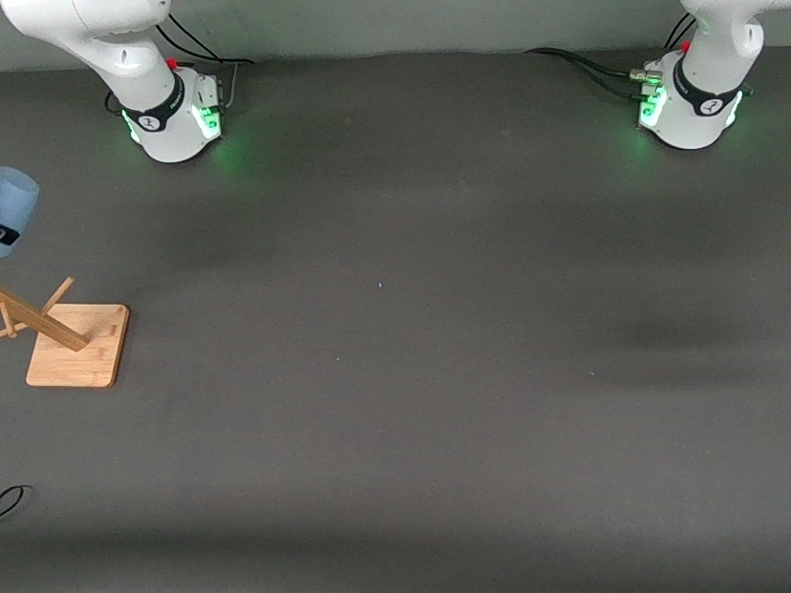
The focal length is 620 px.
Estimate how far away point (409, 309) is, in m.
1.132
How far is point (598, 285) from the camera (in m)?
1.134
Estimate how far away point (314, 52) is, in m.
1.348
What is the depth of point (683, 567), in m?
0.962
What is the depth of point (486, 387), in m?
1.076
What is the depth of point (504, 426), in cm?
105.2
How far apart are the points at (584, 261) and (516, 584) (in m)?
0.578
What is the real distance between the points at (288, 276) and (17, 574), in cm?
65.7
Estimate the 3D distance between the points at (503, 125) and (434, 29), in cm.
25.4
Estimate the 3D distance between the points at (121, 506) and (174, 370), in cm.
24.2
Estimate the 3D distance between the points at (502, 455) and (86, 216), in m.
0.928
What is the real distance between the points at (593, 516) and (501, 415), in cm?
21.6
